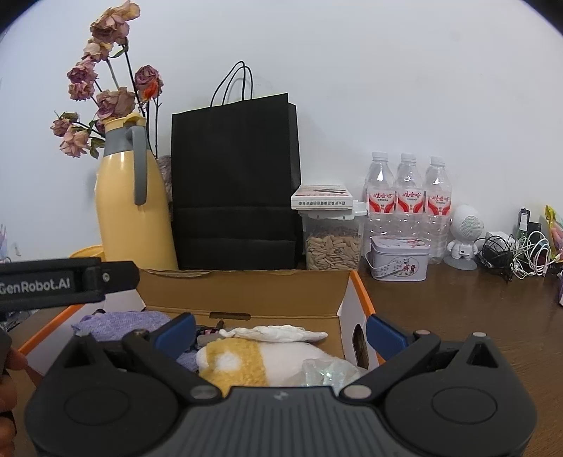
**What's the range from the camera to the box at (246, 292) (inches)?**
13.2 in

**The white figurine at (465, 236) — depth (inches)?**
17.7 in

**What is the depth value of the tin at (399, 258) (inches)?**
16.6 in

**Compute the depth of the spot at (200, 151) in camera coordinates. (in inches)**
18.2 in

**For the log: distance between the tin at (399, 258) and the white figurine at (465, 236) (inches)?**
7.4 in

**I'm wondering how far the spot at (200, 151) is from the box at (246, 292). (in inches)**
11.8 in

